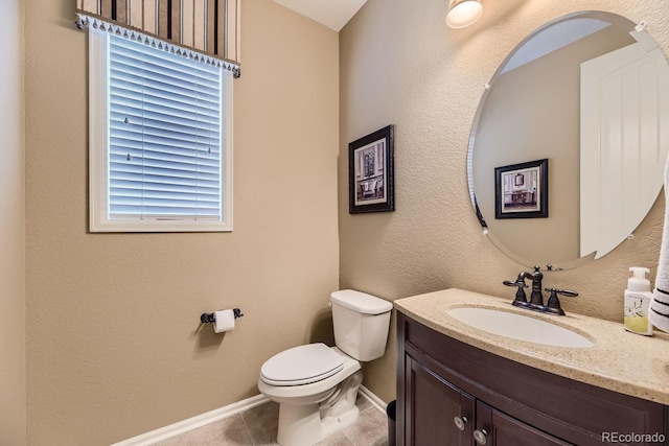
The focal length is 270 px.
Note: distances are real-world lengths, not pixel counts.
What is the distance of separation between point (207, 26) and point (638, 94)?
2.01m

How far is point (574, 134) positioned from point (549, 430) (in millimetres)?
925

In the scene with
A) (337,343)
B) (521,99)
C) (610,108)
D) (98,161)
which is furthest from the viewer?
(337,343)

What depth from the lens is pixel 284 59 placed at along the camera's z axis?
1.92 metres

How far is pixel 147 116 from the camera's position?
152 centimetres

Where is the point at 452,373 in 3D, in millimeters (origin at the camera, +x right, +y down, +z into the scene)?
(367, 470, 839)

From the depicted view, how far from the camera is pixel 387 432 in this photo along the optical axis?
1570mm

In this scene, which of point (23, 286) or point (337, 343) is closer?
point (23, 286)

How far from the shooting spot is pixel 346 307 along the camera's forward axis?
1649mm

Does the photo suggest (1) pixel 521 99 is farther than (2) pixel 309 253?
No

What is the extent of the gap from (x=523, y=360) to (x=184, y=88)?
2.03 m

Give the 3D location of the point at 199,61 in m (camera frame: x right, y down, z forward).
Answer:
(-0.82, -0.98, 1.63)

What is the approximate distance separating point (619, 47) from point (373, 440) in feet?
6.57

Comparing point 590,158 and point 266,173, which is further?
point 266,173

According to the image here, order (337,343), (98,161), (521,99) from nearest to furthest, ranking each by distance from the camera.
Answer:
(521,99) → (98,161) → (337,343)

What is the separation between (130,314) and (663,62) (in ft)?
7.82

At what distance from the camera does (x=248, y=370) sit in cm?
179

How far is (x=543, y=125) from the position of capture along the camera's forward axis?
1022 mm

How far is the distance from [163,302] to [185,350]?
322mm

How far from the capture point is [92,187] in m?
1.37

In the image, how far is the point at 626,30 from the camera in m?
0.83

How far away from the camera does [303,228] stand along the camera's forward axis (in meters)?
2.01

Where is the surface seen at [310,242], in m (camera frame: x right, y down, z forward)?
(-0.18, 0.15, 2.04)
